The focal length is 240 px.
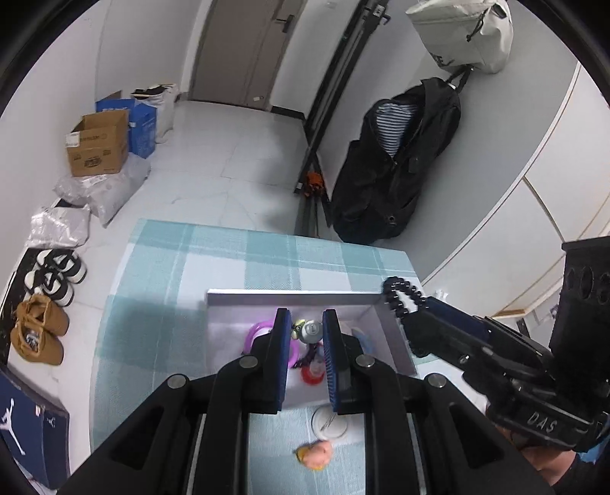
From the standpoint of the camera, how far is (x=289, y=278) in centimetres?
29.3

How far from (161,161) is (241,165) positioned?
461 millimetres

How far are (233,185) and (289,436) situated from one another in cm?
109.0

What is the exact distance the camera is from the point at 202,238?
0.285 m

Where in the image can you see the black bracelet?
(403, 294)

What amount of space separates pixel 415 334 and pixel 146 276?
0.261m

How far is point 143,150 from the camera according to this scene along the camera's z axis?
90.5 centimetres

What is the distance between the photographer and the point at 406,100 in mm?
381

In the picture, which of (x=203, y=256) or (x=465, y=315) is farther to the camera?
(x=203, y=256)

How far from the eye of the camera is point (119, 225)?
69.7cm

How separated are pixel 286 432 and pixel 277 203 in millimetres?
1007

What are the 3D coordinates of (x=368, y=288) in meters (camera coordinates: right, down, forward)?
(0.091, 0.041, 0.325)

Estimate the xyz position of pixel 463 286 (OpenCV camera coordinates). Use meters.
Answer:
(0.445, 0.076, 0.548)

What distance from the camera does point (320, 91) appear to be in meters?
1.686

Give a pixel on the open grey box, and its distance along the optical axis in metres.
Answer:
[289,295], 0.205 metres

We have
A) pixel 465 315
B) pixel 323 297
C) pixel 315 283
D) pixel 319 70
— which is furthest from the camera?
pixel 319 70

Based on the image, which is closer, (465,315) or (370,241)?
(465,315)

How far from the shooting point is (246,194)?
1.051 metres

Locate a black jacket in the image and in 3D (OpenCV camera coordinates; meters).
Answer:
(393, 171), at (0.192, -0.191, 0.460)

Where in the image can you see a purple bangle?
(251, 337)

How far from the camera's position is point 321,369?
21.4cm
